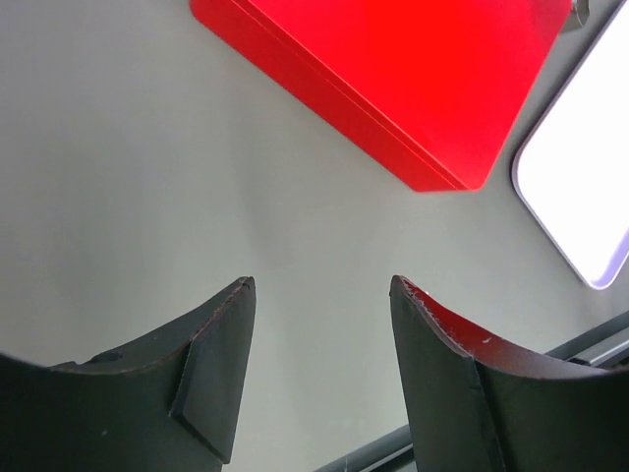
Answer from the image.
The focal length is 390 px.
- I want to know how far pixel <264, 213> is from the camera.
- I'd say 30.1 centimeters.
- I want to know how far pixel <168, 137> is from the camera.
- I'd say 27.0 centimeters.
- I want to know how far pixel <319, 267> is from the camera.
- I'd say 32.3 centimeters.
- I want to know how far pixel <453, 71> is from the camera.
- I'd say 27.3 centimeters.
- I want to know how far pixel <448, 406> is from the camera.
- I'd say 7.9 centimeters.
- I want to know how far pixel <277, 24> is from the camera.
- I'd say 22.2 centimeters.
